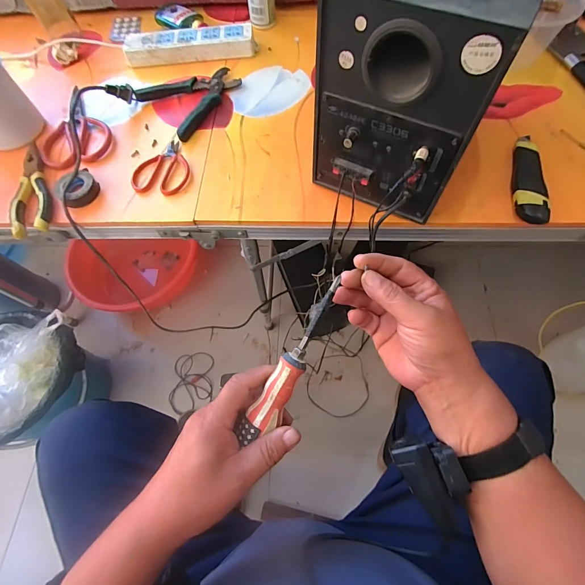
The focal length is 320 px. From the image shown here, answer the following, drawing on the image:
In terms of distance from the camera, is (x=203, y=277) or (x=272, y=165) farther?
(x=203, y=277)

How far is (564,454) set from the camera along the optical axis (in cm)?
75.4

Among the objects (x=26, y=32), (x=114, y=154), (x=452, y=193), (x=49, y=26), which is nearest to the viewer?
(x=452, y=193)

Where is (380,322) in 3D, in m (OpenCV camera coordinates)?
(0.088, 0.030, 0.325)

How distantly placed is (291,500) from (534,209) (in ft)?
2.473

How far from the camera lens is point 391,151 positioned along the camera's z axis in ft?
1.176

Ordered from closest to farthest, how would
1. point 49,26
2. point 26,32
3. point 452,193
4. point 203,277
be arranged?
point 452,193
point 49,26
point 26,32
point 203,277

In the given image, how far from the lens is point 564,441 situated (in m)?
0.768

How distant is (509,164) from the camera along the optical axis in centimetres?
46.5

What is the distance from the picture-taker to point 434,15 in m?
0.245

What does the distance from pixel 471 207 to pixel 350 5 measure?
28.7cm

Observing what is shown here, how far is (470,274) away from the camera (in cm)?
96.1

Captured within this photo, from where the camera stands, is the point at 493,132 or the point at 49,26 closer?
the point at 493,132

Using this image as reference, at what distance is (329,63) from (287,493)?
0.833 meters

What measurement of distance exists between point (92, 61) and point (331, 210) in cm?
56.0

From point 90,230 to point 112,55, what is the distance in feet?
1.276

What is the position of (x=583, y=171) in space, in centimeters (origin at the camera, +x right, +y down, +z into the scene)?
(40.7, -16.9, 45.3)

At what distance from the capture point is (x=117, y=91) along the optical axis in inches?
20.38

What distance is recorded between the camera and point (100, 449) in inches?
16.16

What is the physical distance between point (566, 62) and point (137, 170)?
0.713 m

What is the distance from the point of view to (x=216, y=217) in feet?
1.452

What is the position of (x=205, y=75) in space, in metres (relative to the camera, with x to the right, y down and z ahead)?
(-0.148, -0.369, 0.552)
